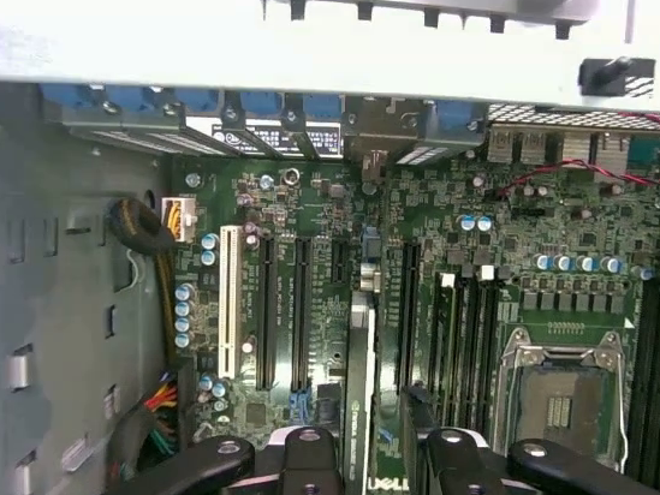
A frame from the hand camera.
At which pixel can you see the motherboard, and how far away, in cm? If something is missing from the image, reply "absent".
(543, 269), 27.0 cm
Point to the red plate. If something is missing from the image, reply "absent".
absent
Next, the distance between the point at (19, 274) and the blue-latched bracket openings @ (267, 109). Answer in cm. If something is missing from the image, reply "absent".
That's roughly 9.7 cm.
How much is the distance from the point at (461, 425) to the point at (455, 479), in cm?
Roughly 20.9 cm.
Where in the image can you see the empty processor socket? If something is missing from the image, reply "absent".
(563, 395)
